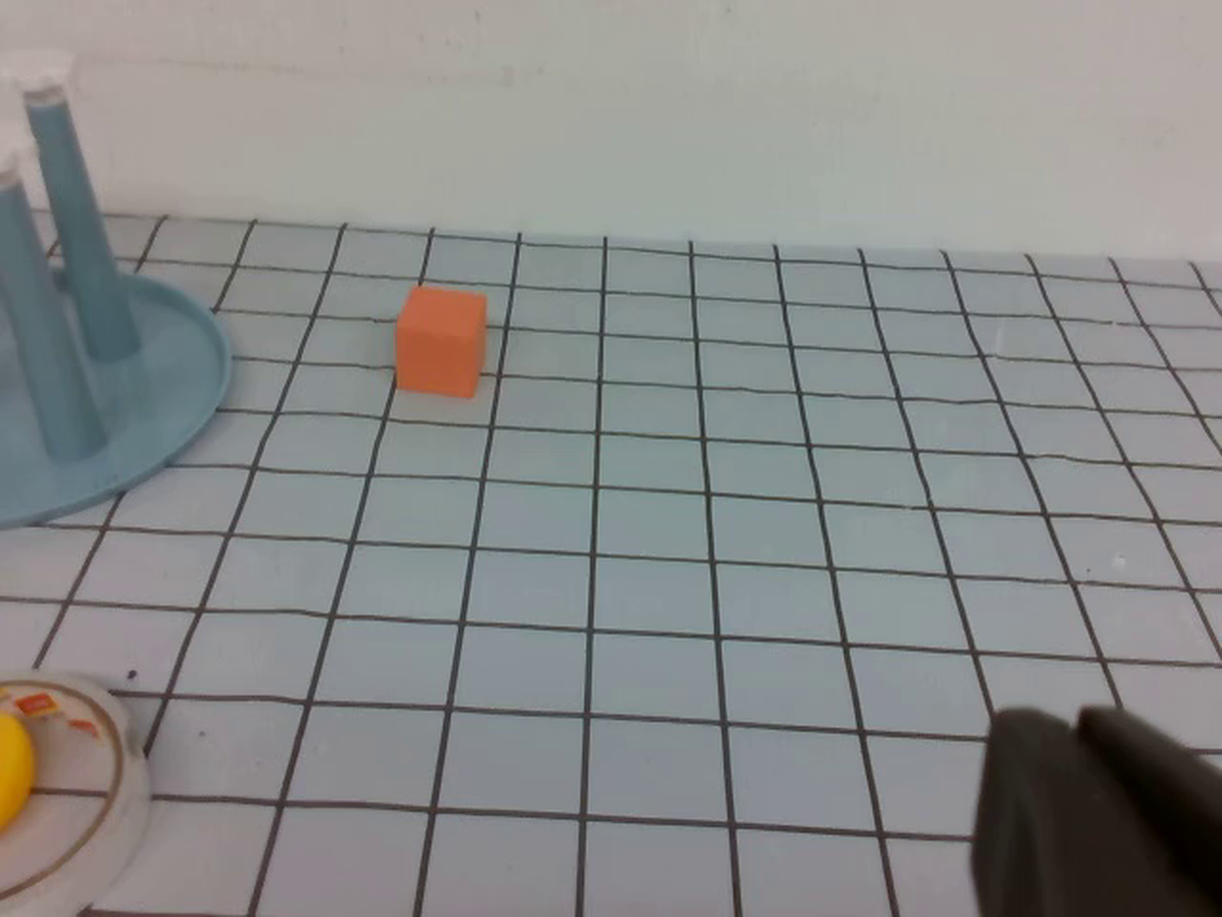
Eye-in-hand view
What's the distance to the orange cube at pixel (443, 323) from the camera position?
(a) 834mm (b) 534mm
b
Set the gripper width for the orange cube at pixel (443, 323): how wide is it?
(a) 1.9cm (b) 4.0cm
b
